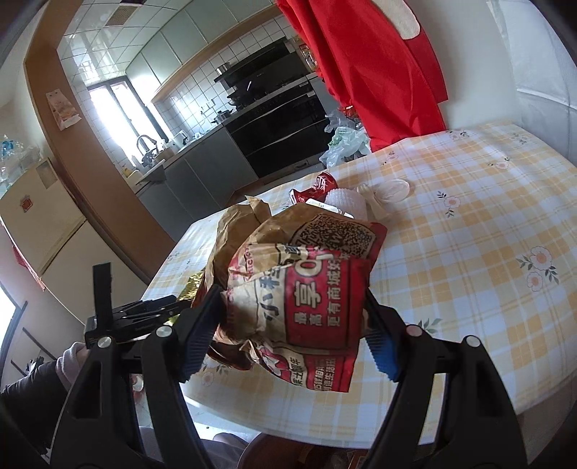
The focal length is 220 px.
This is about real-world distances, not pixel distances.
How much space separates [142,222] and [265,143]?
1.328 m

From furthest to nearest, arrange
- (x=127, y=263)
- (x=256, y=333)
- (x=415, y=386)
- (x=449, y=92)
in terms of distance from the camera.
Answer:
1. (x=127, y=263)
2. (x=449, y=92)
3. (x=256, y=333)
4. (x=415, y=386)

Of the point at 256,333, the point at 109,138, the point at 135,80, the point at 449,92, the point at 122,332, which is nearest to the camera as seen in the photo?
the point at 256,333

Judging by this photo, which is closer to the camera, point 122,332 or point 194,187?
point 122,332

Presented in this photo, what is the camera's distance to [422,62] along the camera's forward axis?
31.8 cm

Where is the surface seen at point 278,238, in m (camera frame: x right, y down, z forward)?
(-0.006, 0.004, 0.120)

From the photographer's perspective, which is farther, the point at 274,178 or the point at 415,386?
the point at 274,178

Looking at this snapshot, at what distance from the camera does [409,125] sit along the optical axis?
463 millimetres

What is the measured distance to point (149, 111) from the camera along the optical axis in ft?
7.109

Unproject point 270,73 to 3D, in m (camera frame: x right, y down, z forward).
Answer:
(-0.196, -1.645, 1.888)

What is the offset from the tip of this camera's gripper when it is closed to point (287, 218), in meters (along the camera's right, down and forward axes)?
(-0.002, -0.044, 0.002)

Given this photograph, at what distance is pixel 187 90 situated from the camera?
85.78 inches

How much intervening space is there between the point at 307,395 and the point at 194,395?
183mm

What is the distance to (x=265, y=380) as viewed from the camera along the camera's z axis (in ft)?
0.755

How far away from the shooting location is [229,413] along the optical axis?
20.6cm

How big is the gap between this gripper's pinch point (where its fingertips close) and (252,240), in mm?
39

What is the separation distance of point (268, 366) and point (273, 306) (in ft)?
0.142

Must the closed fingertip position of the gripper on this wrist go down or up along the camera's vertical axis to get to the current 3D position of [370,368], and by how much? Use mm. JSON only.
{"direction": "down", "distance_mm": 105}

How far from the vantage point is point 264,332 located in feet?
0.314

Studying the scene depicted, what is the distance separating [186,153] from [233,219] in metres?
2.019

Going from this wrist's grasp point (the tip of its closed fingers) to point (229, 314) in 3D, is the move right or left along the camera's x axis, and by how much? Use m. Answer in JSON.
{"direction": "left", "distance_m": 0.032}

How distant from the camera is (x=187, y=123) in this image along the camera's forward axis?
2.487 m

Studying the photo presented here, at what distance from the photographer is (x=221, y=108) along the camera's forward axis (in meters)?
2.308

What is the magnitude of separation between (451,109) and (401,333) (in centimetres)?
61.3

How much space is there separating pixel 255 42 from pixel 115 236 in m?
2.302

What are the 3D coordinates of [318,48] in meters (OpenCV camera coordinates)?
(0.070, -0.434, 0.391)

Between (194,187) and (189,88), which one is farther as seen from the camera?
(189,88)
